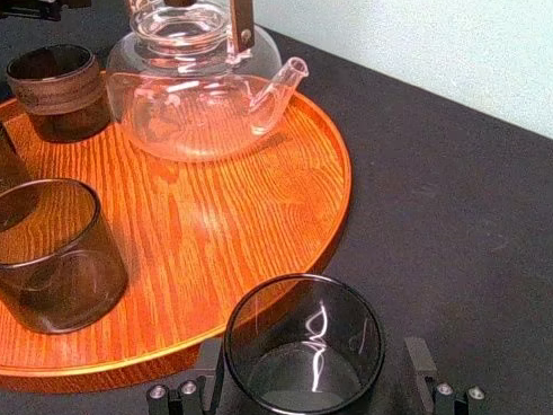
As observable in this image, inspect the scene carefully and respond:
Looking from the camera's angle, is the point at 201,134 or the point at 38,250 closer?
the point at 38,250

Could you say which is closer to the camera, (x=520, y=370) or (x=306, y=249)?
(x=520, y=370)

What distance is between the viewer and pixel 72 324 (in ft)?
0.807

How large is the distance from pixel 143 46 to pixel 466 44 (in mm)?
284

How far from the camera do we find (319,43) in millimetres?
539

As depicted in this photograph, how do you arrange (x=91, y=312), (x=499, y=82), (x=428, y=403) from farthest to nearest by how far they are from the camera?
(x=499, y=82) > (x=91, y=312) > (x=428, y=403)

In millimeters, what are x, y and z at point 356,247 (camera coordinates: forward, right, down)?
(292, 53, 27)

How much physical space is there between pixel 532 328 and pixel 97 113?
36.7 cm

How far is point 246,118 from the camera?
0.335 m

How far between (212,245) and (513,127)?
288mm

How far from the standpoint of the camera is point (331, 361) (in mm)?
230

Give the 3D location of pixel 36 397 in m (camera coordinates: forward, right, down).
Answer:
(0.226, -0.121, 0.096)

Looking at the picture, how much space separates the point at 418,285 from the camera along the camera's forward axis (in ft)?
0.873

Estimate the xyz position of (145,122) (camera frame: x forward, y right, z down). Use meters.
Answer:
(0.340, -0.098, -0.064)

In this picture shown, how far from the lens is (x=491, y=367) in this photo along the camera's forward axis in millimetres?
225

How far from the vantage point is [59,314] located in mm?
239

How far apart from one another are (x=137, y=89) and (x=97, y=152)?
79 millimetres

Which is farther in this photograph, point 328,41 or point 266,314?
point 328,41

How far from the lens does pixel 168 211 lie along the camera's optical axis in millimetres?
323

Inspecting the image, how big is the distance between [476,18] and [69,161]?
0.371 meters

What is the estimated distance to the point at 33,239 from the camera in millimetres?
270

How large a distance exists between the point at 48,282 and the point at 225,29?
0.679 ft

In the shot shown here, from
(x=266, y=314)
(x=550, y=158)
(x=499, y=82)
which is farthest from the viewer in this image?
(x=499, y=82)
